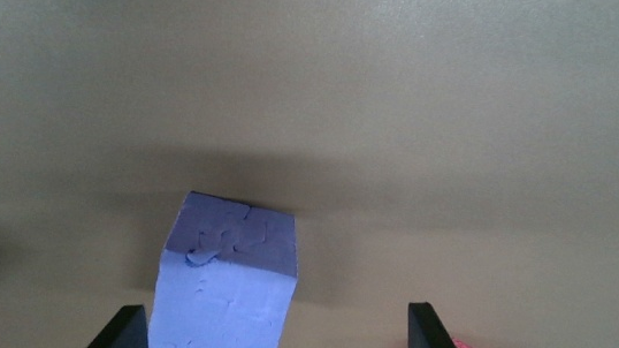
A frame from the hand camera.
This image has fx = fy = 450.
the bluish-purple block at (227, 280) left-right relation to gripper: left
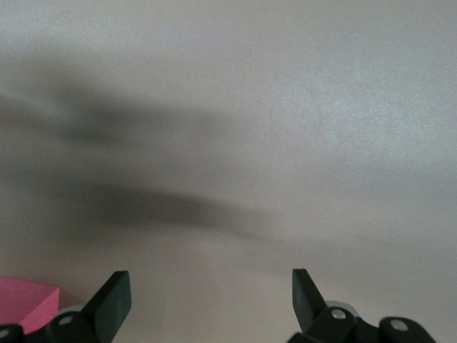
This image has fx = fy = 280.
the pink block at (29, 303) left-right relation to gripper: left
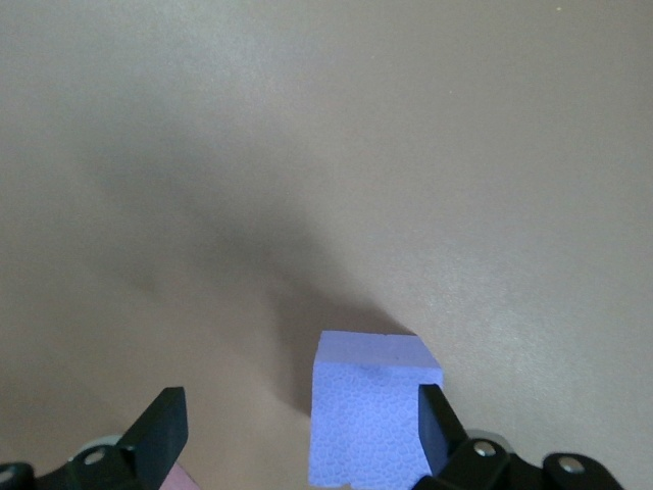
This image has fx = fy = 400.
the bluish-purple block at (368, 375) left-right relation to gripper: right
